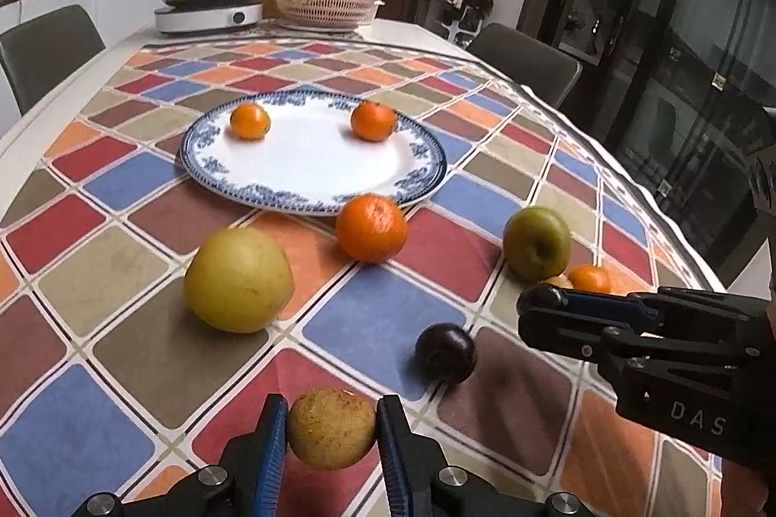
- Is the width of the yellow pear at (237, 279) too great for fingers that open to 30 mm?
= yes
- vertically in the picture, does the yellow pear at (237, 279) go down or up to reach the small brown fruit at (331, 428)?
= down
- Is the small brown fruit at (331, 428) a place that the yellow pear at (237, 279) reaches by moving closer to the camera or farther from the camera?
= closer
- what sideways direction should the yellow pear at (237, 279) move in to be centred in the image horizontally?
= right
